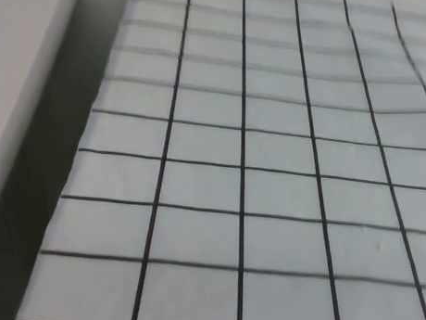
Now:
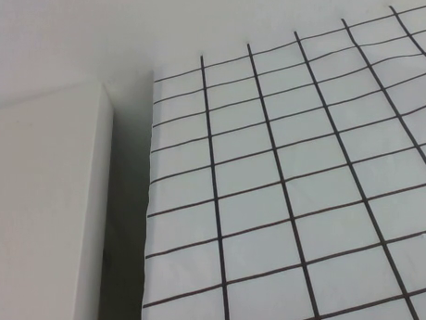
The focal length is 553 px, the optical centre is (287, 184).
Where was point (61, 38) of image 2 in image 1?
out of view
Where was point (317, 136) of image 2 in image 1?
[289, 100]
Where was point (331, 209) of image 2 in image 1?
[283, 172]
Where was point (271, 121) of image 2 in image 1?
[248, 66]
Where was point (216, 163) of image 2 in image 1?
[180, 86]
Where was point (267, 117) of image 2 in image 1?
[244, 60]
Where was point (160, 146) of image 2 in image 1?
[125, 44]
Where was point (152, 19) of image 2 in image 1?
out of view
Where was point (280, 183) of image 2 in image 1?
[240, 130]
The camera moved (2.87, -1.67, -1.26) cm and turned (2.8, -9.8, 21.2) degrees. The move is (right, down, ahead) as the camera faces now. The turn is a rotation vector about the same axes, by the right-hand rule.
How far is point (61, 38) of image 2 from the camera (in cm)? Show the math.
Match in image 1: out of view, so can't triangulate
Depth ≈ 56.2 cm
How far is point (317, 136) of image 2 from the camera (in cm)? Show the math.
Match in image 1: (289, 100)
Lens distortion: small
With the camera's turn undone = (289, 100) rotated by (-2.8, 9.8, -21.2) degrees = (356, 114)
Parallax in x = 356 − 317 = 39 px
Pixels from centre = 356 − 287 = 69 px
Depth = (focal length × move right − pixels from centre × move ahead) ÷ parallax = (553 × 2.87 − 69 × (-1.26)) ÷ 39 = (1587.11 − (-86.94)) ÷ 39 = 1674.05 ÷ 39 = 42.9 cm
